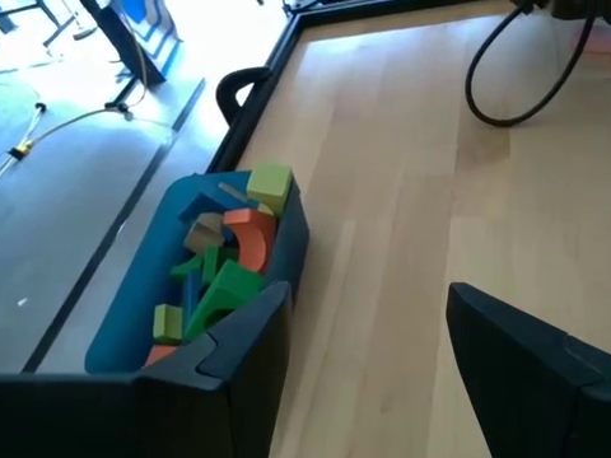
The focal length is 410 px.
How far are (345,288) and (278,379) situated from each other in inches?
9.91

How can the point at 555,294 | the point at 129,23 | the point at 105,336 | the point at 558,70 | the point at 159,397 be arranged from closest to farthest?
1. the point at 159,397
2. the point at 555,294
3. the point at 105,336
4. the point at 558,70
5. the point at 129,23

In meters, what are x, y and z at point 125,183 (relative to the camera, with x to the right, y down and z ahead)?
(-0.930, -0.233, 2.165)

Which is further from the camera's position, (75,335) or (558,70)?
(75,335)

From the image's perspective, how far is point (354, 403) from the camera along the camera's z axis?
28.1 cm

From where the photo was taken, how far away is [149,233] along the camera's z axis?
1.179 feet

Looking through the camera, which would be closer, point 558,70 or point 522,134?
point 522,134

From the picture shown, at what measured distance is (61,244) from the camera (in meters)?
2.018

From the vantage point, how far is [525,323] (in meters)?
0.077

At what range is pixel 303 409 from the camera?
0.291m

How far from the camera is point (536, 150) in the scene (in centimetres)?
35.9

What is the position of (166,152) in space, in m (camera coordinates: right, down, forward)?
(-0.744, -0.412, 2.236)

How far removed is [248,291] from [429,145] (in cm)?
23.7

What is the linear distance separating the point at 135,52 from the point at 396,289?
111.94 inches

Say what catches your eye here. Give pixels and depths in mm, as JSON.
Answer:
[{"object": "teal bin", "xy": [120, 317], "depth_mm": 322}]

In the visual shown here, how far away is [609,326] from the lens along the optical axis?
0.842ft

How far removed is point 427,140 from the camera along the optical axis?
40.9cm

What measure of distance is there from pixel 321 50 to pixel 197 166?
5.226ft
